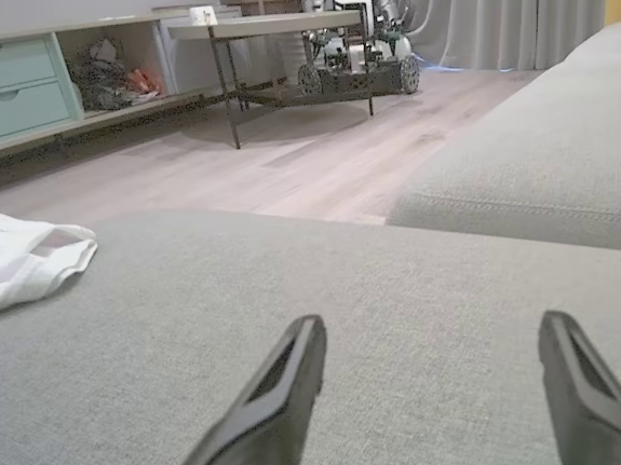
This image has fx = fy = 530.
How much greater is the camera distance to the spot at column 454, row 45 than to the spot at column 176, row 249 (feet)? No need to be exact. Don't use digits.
ten feet
